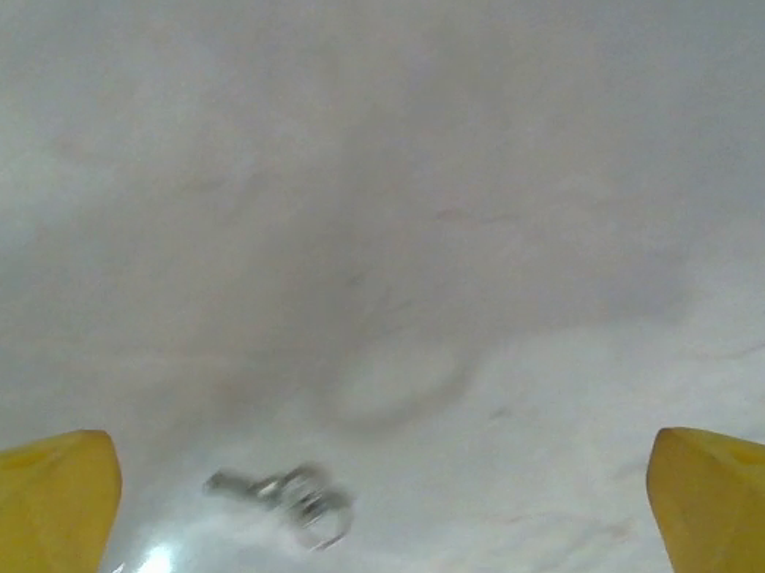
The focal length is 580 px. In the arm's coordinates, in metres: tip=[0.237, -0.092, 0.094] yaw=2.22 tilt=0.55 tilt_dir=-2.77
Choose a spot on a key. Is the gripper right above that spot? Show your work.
Key: at (280, 496)
Spot straight below the gripper: (335, 382)
Gap right in the image ≈ -0.016 m
Gap up in the image ≈ -0.033 m
Image right, in the arm's axes = (cos(yaw), sin(yaw)) = (cos(2.22), sin(2.22)) = (-0.605, 0.797)
Image up, in the arm's axes = (-sin(yaw), cos(yaw)) = (-0.797, -0.605)
Move = gap right * image right + gap up * image up = -0.016 * (-0.605, 0.797) + (-0.033) * (-0.797, -0.605) = (0.036, 0.007) m
New position = tip + move = (0.237, -0.092) + (0.036, 0.007) = (0.273, -0.085) m
Distance to move = sqrt(0.036^2 + 0.007^2) = 0.037 m
Lined up (within 0.02 m)? 0.037 >= 0.02, so no
